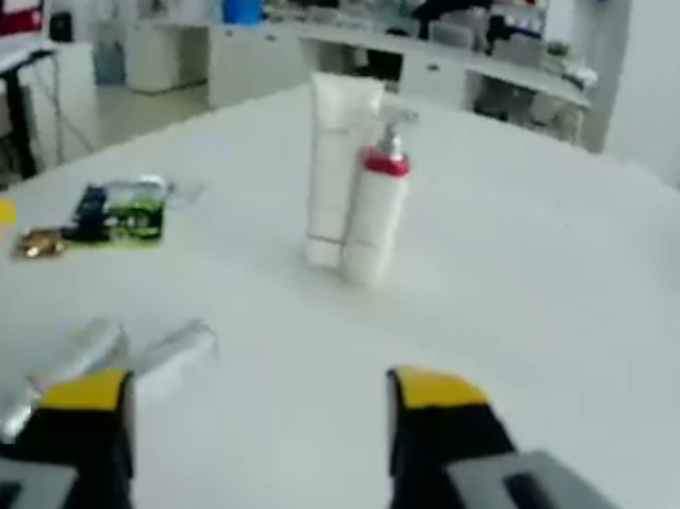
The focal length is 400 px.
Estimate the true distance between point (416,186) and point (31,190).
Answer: Approx. 0.559 m.
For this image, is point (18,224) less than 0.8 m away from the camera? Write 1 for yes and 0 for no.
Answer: 1
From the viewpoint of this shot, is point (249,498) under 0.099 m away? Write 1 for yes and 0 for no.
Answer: 0
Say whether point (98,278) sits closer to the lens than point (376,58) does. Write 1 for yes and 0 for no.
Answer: 1
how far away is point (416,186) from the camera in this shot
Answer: Approx. 0.586 m.
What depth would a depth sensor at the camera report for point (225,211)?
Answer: Approx. 0.459 m.
